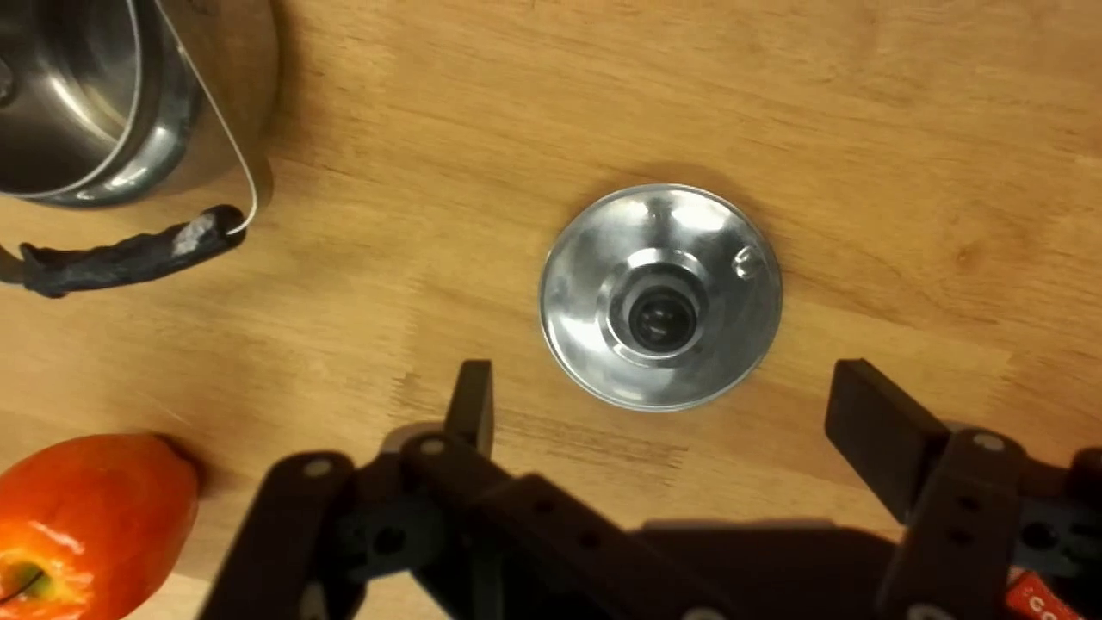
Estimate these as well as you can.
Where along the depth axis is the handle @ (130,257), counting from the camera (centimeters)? Somewhere near 21.1 centimeters.
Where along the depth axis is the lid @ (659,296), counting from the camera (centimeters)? Somewhere near 24.6 centimeters.
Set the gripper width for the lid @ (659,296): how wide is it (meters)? The lid @ (659,296): about 0.095 meters.
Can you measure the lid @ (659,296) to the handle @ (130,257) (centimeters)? Roughly 18.6 centimeters in a straight line.
